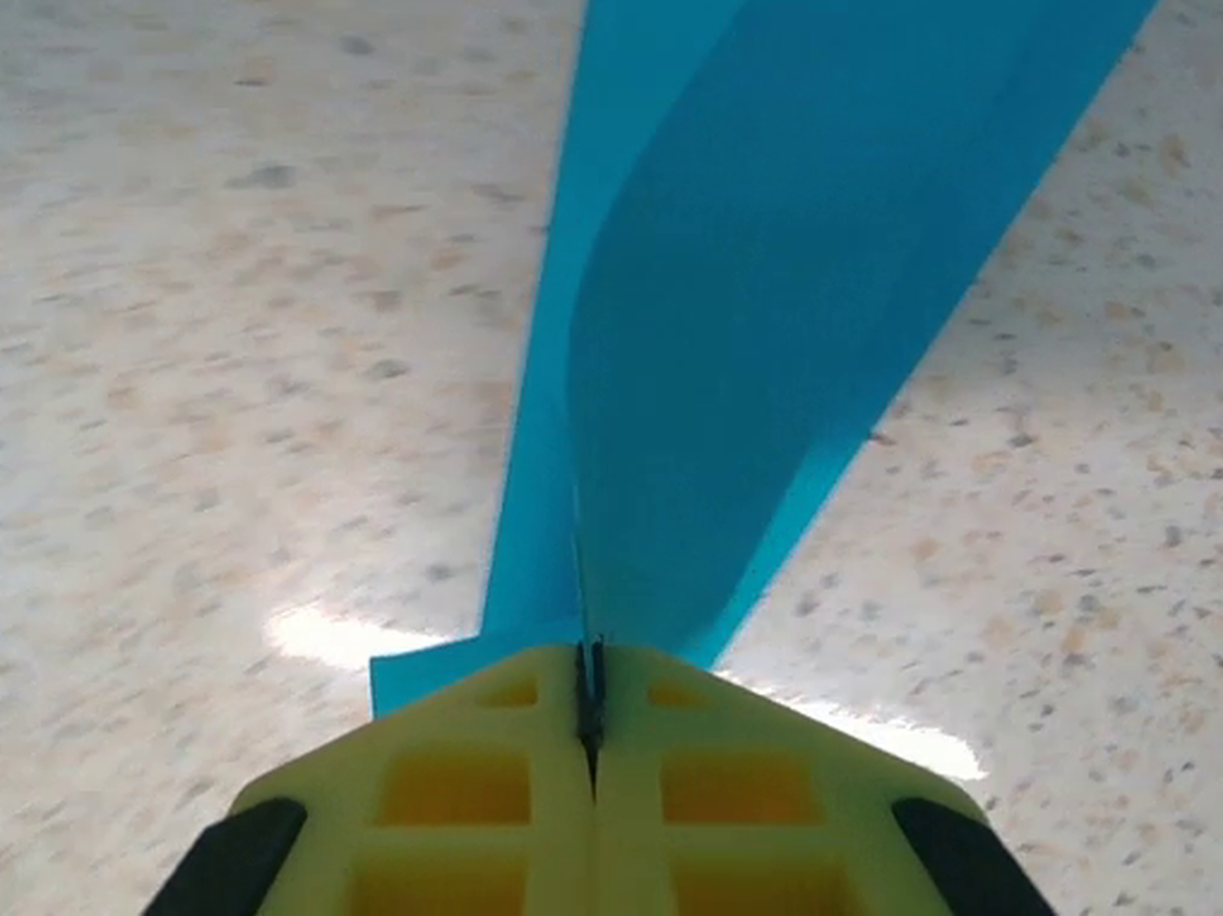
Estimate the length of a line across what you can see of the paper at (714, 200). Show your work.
Physical span ≈ 6.5 cm
Edge pixels: (573, 108), (929, 341)
Apparent span = sqrt((929 - 573)^2 + (341 - 108)^2) = 425 px
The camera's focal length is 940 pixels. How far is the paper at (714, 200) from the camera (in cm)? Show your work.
Distance = focal length * physical span / apparent span = 940 * 6.5 / 425 = 14.4 cm
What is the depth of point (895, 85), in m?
0.135
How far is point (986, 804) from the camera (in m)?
0.152
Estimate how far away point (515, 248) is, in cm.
15.4
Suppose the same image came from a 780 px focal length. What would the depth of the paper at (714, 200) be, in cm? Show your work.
Distance = focal length * physical span / apparent span = 780 * 6.5 / 425 = 11.9 cm
